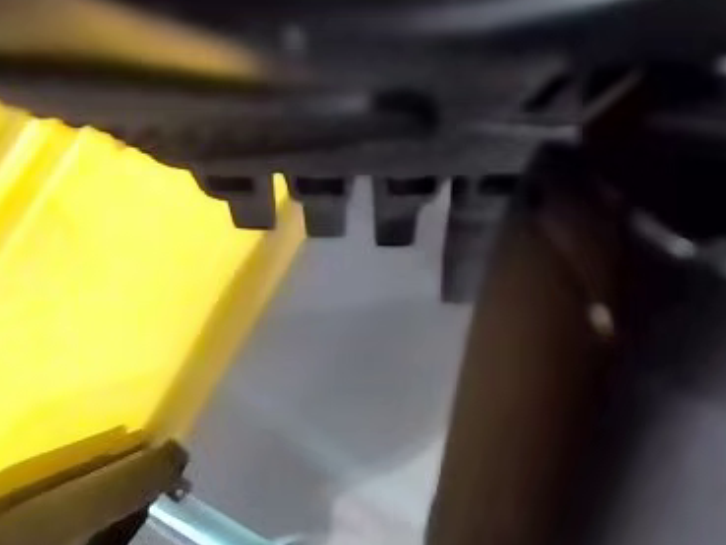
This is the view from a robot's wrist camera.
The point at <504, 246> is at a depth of 2.5 inches.
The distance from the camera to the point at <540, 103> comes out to 2.1 inches.
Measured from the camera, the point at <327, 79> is 2.0 inches away.
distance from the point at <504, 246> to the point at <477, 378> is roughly 0.6 inches
